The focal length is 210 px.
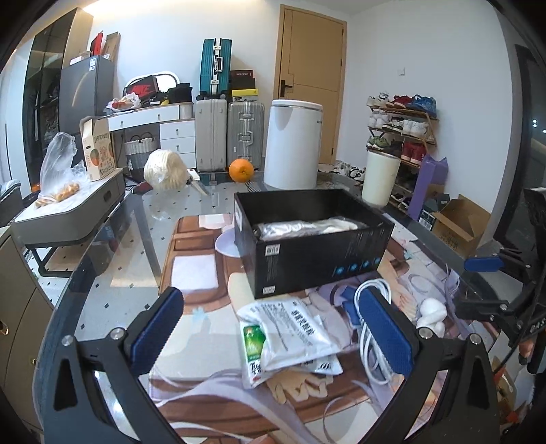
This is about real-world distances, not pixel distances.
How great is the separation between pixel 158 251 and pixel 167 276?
2.48 inches

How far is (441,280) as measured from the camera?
24.2 cm

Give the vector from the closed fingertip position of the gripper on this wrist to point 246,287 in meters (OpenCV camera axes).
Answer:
(-0.029, 0.033, 0.097)

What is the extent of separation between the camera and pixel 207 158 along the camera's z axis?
1.88 m

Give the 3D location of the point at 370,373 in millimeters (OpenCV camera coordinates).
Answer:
(87, 130, 136)

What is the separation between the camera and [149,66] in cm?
148.2

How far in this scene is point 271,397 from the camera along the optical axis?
0.400 ft

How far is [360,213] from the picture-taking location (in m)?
0.28

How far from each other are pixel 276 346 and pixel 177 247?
202mm

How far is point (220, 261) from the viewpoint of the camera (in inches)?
10.35

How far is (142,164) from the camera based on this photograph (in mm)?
1751

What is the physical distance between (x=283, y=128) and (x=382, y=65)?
213.0 cm

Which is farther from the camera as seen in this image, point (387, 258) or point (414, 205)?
point (414, 205)

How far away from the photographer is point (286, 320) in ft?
0.58

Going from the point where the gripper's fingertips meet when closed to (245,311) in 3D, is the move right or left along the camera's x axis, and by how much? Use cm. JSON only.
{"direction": "left", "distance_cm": 2.5}

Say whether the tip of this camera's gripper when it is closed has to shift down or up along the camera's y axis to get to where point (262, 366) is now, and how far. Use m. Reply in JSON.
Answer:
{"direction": "down", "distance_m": 0.068}

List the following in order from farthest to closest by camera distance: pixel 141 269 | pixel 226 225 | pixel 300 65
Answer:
pixel 300 65 > pixel 226 225 > pixel 141 269

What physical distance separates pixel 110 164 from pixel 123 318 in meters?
1.16

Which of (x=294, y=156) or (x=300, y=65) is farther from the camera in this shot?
(x=300, y=65)

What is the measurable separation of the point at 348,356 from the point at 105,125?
53.82 inches

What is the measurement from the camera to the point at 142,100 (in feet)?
4.92

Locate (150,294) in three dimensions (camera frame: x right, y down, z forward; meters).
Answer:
(-0.138, 0.077, 0.200)

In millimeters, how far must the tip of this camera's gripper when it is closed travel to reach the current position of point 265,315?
63

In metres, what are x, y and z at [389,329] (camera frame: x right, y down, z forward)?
(0.050, 0.044, 0.072)

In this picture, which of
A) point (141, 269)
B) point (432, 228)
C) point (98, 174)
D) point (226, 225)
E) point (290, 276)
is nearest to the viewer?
point (290, 276)

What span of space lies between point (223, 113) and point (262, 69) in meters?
0.85

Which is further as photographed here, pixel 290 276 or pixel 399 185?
pixel 399 185
